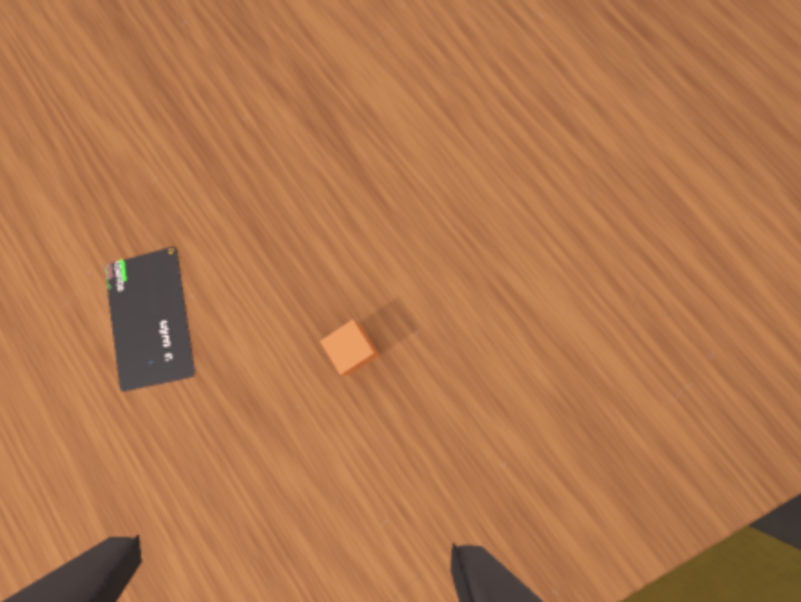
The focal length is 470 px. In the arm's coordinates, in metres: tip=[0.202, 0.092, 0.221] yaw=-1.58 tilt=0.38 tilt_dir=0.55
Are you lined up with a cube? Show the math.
Cube: at (348, 349)
Going straight down, the gripper lands at: (397, 442)
Error right in the picture ~ -0.024 m
Error up in the picture ~ 0.051 m
Picture right, in the arm's axes = (cos(yaw), sin(yaw)) = (cos(-1.58), sin(-1.58)) = (-0.009, -1.000)
Picture up, in the arm's axes = (-sin(yaw), cos(yaw)) = (1.000, -0.009)
Move = error right * picture right + error up * picture up = -0.024 * (-0.009, -1.000) + 0.051 * (1.000, -0.009) = (0.051, 0.024) m
Target = tip + move = (0.202, 0.092) + (0.051, 0.024) = (0.253, 0.116) m
Distance to move = sqrt(0.051**2 + 0.024**2) = 0.056 m
Lined up (within 0.02 m)? 0.056 >= 0.02, so no
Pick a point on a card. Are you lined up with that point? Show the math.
Card: at (149, 320)
Going straight down, the gripper lands at: (397, 442)
Error right in the picture ~ -0.161 m
Error up in the picture ~ 0.070 m
Picture right, in the arm's axes = (cos(yaw), sin(yaw)) = (cos(-1.58), sin(-1.58)) = (-0.009, -1.000)
Picture up, in the arm's axes = (-sin(yaw), cos(yaw)) = (1.000, -0.009)
Move = error right * picture right + error up * picture up = -0.161 * (-0.009, -1.000) + 0.070 * (1.000, -0.009) = (0.071, 0.160) m
Target = tip + move = (0.202, 0.092) + (0.071, 0.160) = (0.273, 0.252) m
Distance to move = sqrt(0.071**2 + 0.160**2) = 0.175 m
Lined up (within 0.02 m)? 0.175 >= 0.02, so no
